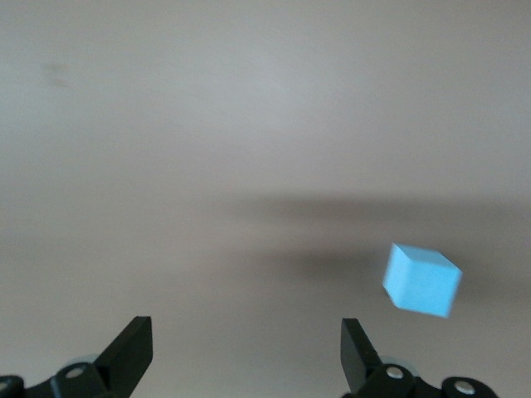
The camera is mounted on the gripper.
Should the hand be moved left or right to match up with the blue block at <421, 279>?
right

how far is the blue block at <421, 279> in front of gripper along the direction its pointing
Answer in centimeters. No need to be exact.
21

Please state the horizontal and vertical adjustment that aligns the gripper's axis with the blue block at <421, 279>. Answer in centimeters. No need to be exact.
19 to the right; 5 down

